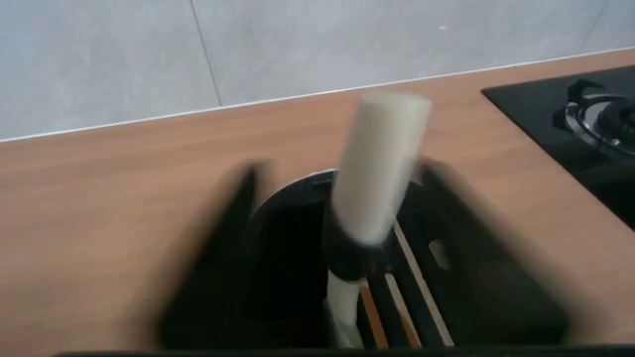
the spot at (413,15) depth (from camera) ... 588 millimeters.
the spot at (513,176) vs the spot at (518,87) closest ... The spot at (513,176).
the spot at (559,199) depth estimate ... 444 millimeters.
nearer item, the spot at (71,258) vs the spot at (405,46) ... The spot at (71,258).
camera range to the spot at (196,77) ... 597 millimeters.
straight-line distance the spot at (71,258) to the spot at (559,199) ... 637 millimeters.
